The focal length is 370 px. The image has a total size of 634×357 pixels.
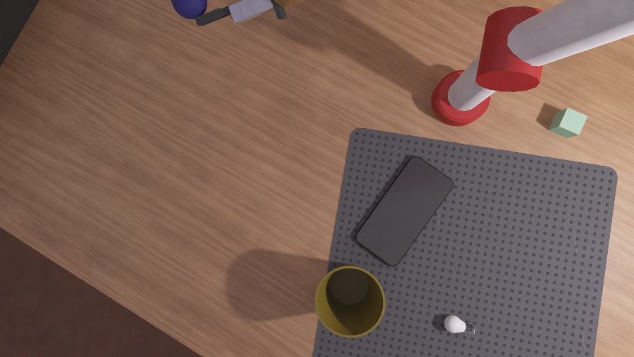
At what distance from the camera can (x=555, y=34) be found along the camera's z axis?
0.31m

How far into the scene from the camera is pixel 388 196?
560mm

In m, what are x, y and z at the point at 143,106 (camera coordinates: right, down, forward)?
(-0.283, -0.117, 0.609)

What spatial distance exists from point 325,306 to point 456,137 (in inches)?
12.41

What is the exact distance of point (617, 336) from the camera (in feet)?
1.75

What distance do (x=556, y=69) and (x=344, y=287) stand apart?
459 mm

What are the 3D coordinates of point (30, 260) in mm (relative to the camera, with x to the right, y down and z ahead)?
(-1089, 311, 1418)

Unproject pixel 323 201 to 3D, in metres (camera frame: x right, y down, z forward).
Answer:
(0.010, 0.036, 0.577)

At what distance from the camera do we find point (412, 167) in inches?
22.05

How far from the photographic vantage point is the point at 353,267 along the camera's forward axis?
47.3 centimetres

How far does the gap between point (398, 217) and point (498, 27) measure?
0.29 meters

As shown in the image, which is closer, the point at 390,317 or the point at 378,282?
the point at 378,282

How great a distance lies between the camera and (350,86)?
1.918 feet

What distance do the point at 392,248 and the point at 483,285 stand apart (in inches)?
5.68

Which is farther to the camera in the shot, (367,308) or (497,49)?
(367,308)

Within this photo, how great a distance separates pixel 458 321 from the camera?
0.53 m

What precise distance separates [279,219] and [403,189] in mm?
195

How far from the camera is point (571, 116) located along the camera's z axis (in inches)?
20.78

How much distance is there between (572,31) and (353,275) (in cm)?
40.2

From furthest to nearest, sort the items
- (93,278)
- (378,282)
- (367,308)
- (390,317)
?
(93,278) > (390,317) > (367,308) > (378,282)

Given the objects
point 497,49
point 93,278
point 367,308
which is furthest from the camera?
point 93,278

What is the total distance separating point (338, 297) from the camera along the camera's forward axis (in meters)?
0.56
